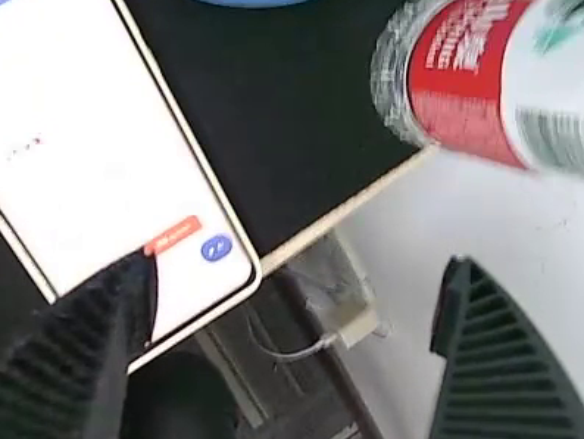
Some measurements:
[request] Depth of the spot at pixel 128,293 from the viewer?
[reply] 12.0cm
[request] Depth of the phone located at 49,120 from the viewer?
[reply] 22.5cm
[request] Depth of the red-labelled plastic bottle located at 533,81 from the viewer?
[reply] 19.8cm
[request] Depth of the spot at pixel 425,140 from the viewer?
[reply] 27.7cm
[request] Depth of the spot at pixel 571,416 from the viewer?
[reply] 9.3cm
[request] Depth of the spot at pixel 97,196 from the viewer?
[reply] 23.9cm
